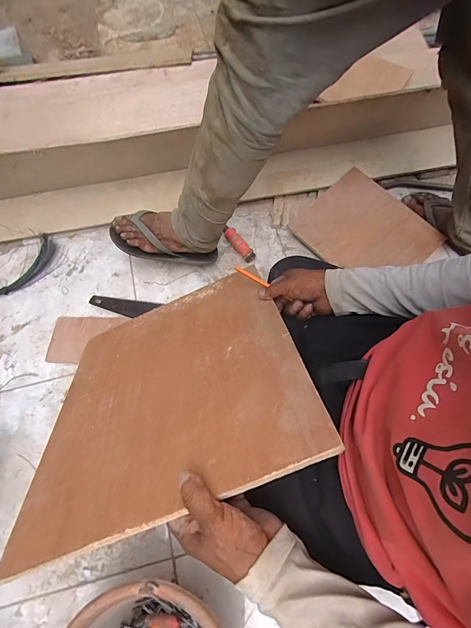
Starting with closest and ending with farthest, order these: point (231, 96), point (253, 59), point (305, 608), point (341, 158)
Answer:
1. point (305, 608)
2. point (253, 59)
3. point (231, 96)
4. point (341, 158)

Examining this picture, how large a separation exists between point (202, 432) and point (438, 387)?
10.17 inches

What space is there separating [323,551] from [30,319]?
0.791 m

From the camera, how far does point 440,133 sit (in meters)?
0.910

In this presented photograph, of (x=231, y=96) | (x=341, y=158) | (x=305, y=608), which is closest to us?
(x=305, y=608)

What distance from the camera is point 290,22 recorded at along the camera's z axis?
372 mm

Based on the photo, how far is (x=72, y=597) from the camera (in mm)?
604

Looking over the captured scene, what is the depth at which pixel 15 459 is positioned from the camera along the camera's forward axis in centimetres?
70.1

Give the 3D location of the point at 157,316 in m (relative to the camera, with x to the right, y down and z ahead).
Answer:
(-0.161, 0.006, 0.698)

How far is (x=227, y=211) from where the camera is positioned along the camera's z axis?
2.100 feet

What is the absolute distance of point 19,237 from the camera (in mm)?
899

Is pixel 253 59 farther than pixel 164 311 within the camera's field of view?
No

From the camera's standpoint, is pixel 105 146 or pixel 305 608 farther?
pixel 105 146

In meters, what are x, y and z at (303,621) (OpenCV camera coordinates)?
(0.056, 0.255, 0.280)

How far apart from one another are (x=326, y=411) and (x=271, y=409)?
0.064 meters

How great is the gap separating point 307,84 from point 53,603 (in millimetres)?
932

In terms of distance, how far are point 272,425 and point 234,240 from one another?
1.935 ft

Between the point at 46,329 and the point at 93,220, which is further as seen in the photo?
the point at 93,220

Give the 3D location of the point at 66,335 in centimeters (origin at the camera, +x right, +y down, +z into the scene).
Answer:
(-39.9, 5.1, 79.9)

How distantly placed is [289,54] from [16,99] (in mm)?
907

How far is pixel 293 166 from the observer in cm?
89.5

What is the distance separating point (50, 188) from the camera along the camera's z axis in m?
0.881

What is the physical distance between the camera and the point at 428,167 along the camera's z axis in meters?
0.940
